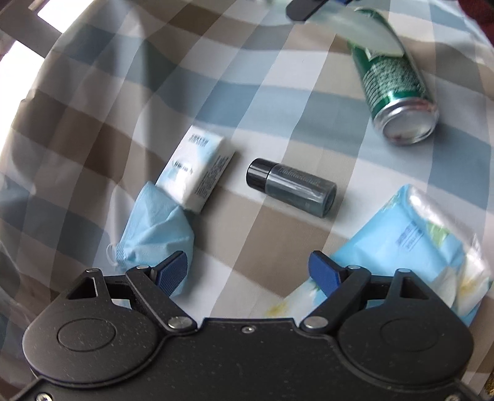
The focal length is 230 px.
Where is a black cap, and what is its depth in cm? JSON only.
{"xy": [258, 171], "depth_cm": 17.3}
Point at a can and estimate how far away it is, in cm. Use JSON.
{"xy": [402, 106], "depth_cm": 11.4}
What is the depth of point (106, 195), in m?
0.254
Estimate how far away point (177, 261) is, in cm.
11.7
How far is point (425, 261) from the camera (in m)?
0.086
